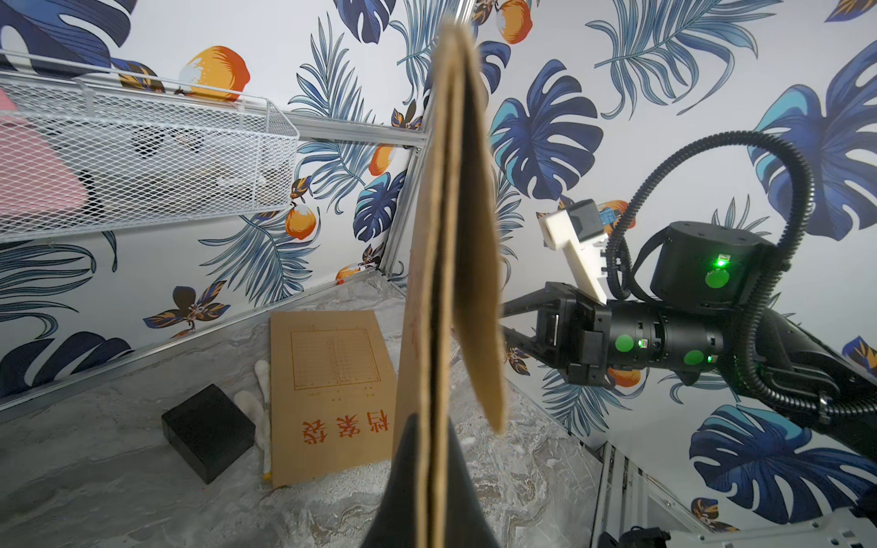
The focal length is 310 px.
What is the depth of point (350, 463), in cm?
48.7
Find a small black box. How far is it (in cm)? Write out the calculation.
Location: (208, 429)
Opposite edges: (183, 402), (235, 459)
Size in pixels = sqrt((235 - 183)^2 + (459 - 402)^2) = 77 px
Physical size: about 10.8 cm
Depth = focal length * physical size / size in pixels = 310 * 10.8 / 77 = 43.5 cm
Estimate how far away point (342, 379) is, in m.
0.600
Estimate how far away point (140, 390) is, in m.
0.469
